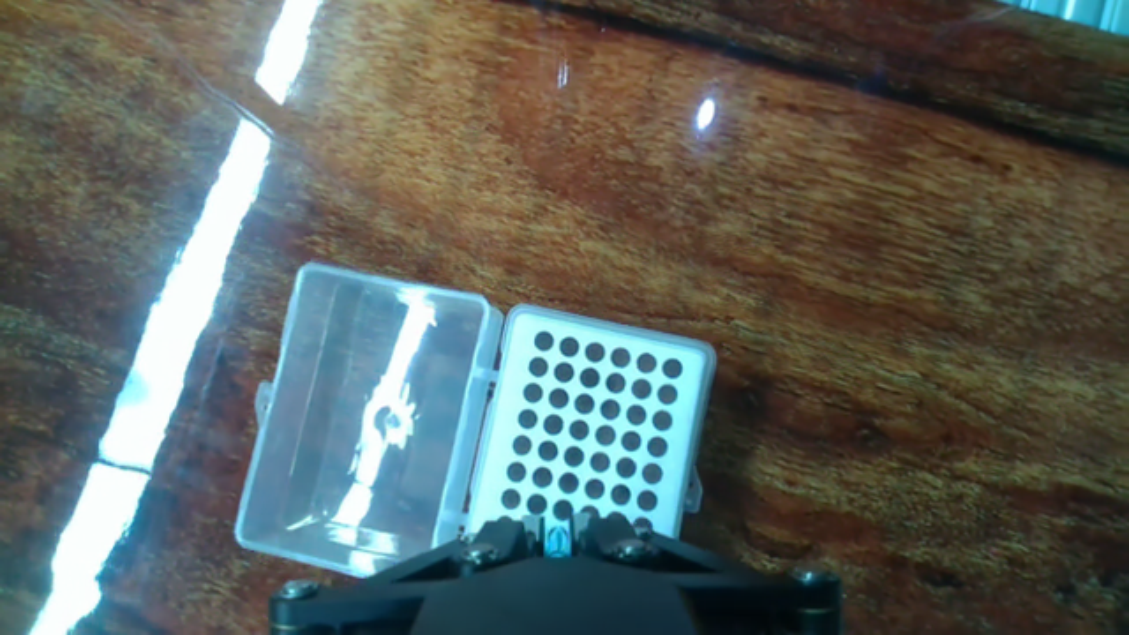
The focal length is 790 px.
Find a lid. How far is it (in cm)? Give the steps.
Pixel: (358, 477)
Edge pixels: (340, 570), (398, 281)
Size in pixels = √((398 - 340)² + (570 - 281)²) = 295 px
Real size ≈ 13.4 cm
Depth = focal length · real size / size in pixels = 790 · 13.4 / 295 = 35.9 cm
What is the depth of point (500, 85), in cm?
38.6
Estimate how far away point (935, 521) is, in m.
0.362
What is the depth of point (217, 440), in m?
0.371
